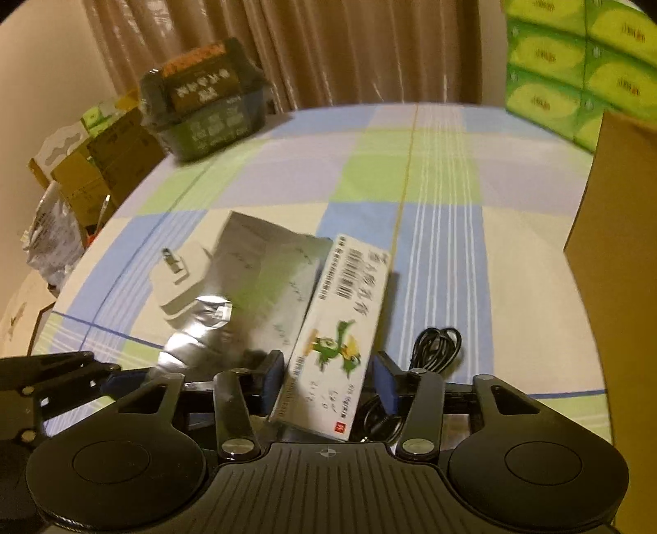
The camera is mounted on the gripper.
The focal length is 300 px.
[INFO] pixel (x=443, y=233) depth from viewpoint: 23.9 cm
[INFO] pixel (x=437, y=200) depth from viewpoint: 26.7 cm
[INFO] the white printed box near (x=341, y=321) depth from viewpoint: 15.1 cm
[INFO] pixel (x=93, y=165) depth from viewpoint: 74.5 cm
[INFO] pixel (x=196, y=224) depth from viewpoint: 32.1 cm
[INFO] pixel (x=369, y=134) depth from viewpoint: 37.6 cm
